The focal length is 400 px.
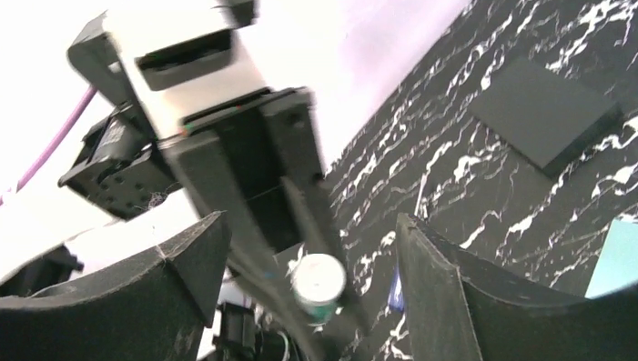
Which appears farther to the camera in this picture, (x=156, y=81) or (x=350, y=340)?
(x=350, y=340)

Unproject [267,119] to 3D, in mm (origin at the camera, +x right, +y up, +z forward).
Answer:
(-24, 29, 187)

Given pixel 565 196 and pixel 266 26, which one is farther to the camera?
pixel 266 26

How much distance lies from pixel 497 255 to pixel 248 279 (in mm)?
337

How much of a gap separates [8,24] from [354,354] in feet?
2.202

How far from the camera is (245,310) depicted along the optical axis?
0.576 metres

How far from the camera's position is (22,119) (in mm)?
633

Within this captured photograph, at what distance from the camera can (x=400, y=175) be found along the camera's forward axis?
2.054ft

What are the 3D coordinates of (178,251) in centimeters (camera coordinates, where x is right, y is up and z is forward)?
(-3.6, -1.8, 10.2)

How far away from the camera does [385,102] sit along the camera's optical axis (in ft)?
2.452

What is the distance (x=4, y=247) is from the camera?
1.113 feet

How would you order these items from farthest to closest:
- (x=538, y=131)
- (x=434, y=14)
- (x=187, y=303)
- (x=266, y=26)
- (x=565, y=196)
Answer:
(x=434, y=14) > (x=266, y=26) > (x=538, y=131) > (x=565, y=196) > (x=187, y=303)

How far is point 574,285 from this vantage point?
1.228 feet

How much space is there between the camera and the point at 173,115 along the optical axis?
187 mm

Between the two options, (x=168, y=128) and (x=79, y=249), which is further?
(x=79, y=249)

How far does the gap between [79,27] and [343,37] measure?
42.1 centimetres

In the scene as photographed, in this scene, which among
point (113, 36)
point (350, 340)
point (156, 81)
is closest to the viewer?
point (113, 36)

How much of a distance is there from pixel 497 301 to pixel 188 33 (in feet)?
0.454

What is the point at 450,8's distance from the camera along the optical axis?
0.722 metres

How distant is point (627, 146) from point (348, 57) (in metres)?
0.473

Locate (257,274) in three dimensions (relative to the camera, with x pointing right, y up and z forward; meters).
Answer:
(-0.030, -0.045, 0.192)

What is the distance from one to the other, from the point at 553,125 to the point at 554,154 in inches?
1.47

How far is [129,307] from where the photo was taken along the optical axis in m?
0.075
